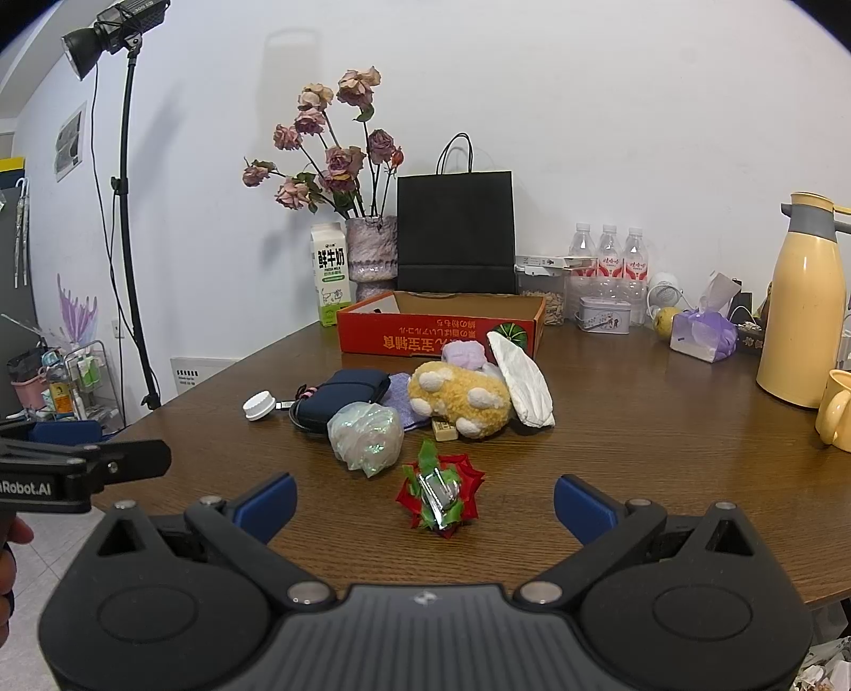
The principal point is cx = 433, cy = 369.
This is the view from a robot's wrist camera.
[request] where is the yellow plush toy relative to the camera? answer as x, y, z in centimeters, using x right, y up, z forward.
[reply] [3.0, -1.4, 36.5]
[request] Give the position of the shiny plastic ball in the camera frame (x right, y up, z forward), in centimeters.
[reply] [-4.8, -4.2, 31.2]
